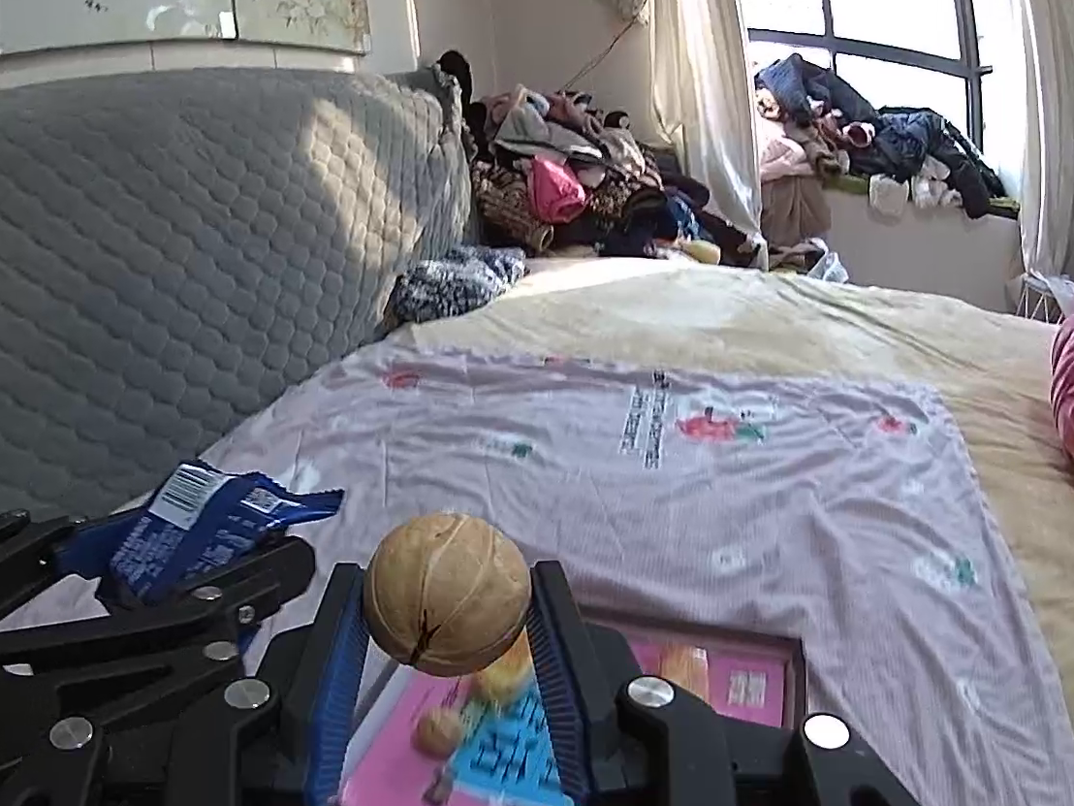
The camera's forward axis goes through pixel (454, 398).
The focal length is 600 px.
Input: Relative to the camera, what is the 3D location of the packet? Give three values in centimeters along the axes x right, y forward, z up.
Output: -7.5, 16.9, -3.3
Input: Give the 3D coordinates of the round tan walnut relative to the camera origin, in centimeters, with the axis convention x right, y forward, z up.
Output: -0.1, 10.3, -3.0
